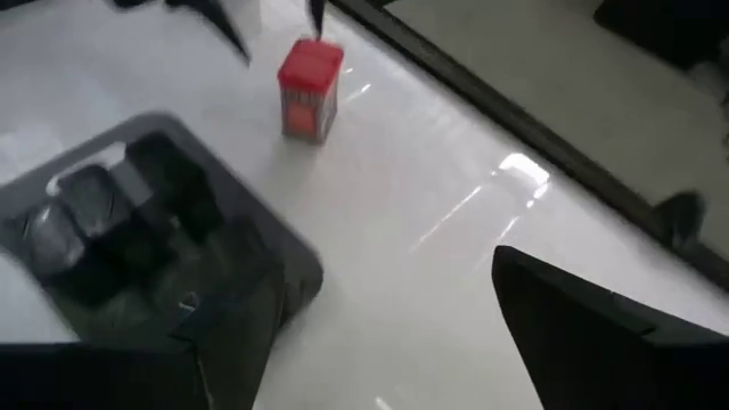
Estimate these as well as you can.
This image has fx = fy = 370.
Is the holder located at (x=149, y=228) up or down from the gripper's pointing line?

down

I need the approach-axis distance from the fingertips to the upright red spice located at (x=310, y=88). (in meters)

0.24 meters

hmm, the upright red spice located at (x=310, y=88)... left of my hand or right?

left

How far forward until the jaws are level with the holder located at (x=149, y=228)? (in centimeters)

14 centimeters

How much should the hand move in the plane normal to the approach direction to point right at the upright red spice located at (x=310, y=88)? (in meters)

0.06 meters to the left, 0.04 meters up

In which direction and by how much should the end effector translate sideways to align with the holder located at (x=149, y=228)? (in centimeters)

16 centimeters to the left

